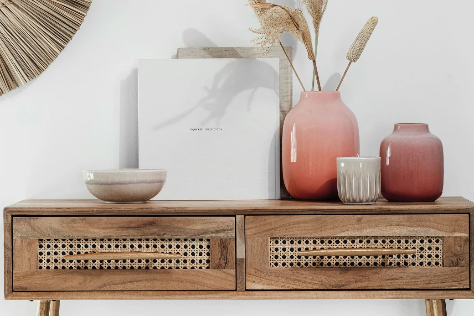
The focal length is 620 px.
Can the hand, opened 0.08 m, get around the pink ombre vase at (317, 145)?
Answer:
Nope.
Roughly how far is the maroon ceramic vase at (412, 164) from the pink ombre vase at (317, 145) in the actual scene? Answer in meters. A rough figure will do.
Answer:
About 0.2 m.
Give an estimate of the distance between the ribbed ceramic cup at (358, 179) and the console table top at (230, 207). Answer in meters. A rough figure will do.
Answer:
Roughly 0.3 m.
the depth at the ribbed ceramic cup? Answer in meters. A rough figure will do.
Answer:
Approximately 1.2 m.
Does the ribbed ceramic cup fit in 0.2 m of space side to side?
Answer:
Yep.
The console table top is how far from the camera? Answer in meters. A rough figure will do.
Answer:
Close to 1.2 m.
